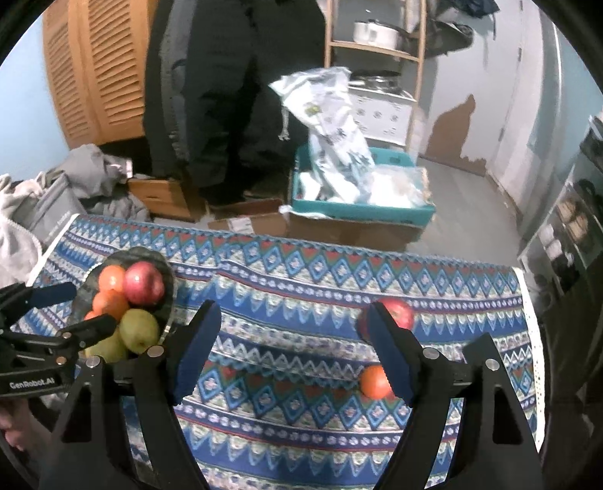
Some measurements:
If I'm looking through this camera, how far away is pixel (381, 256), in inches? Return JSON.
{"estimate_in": 14.5}
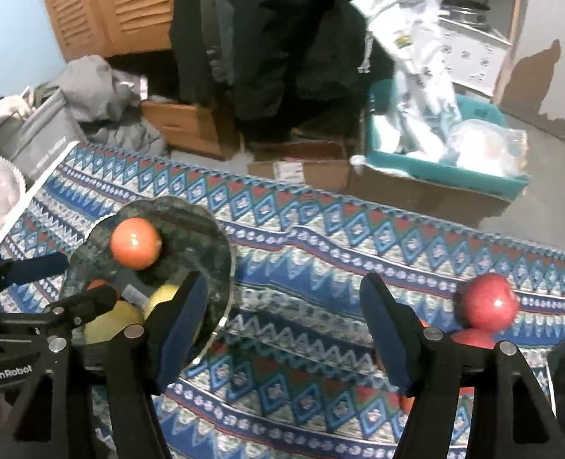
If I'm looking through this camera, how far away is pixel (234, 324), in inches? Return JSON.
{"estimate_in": 11.2}
